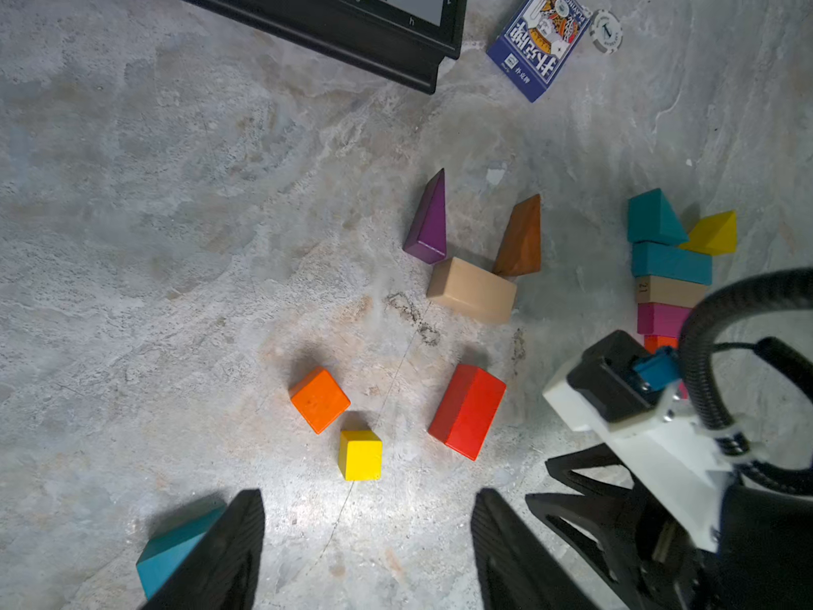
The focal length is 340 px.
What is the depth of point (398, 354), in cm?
26.8
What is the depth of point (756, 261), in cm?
38.6
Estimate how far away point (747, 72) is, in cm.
39.2
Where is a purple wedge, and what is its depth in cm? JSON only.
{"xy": [428, 226], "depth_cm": 24.7}
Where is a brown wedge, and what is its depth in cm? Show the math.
Position in the image: (520, 237)
Endpoints: (513, 277), (540, 196)
Span in pixels = sqrt((540 - 513)**2 + (277 - 196)**2) = 85 px
Actual span ~ 6.6 cm
Depth = focal length * actual span / span in pixels = 340 * 6.6 / 85 = 26.4 cm
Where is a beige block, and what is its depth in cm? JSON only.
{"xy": [473, 291], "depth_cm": 25.5}
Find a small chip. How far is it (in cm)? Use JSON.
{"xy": [606, 31], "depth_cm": 33.5}
